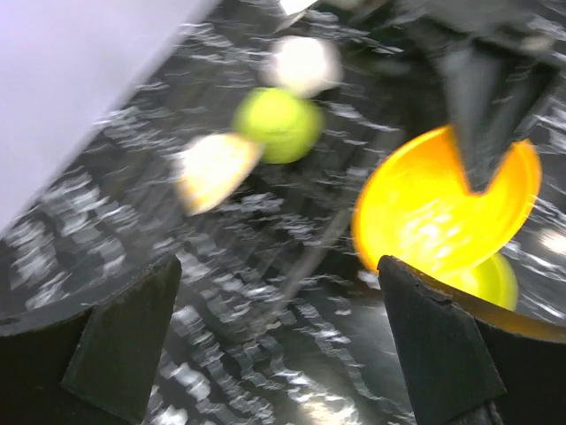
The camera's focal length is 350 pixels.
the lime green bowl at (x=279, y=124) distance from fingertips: 330 mm
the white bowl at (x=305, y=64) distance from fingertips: 407 mm
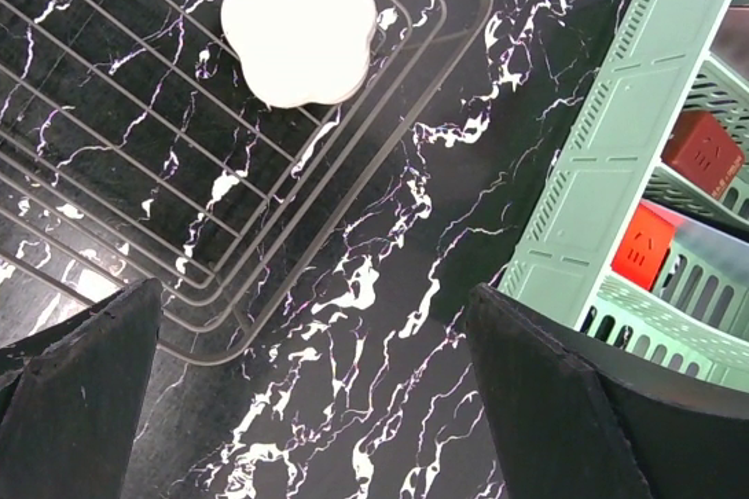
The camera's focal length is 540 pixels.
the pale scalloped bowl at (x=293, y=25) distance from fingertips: 205 mm
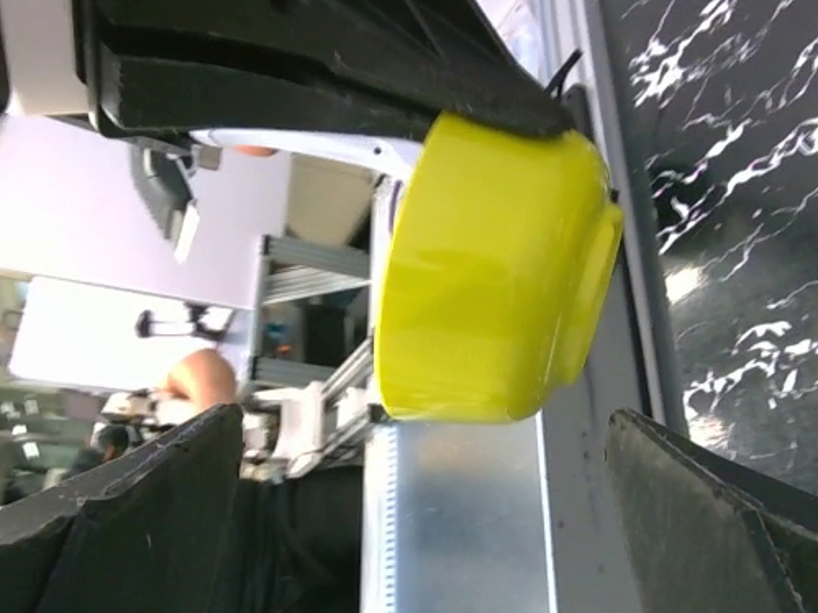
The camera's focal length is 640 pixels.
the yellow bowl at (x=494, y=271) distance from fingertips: 43 mm
